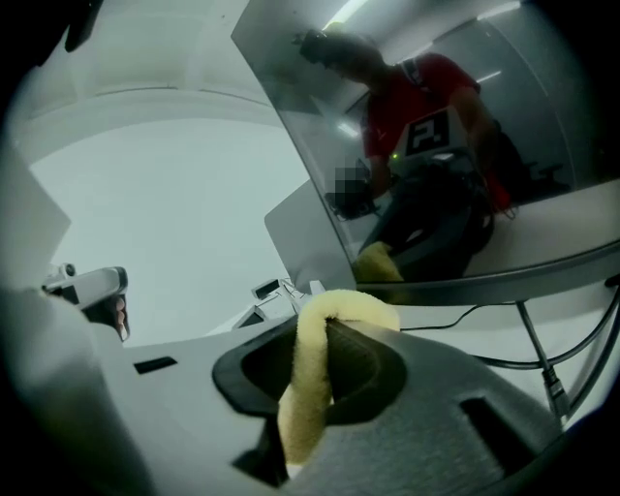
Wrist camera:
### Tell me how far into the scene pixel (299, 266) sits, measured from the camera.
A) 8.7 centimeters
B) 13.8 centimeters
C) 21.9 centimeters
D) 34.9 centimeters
D)

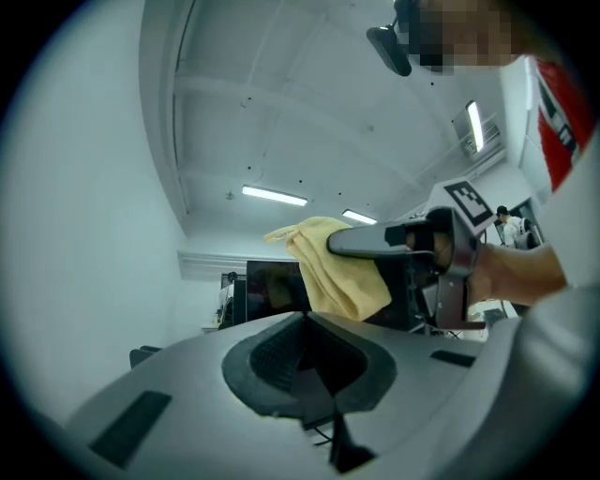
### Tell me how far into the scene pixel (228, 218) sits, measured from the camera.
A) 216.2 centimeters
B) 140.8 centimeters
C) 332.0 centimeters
C)

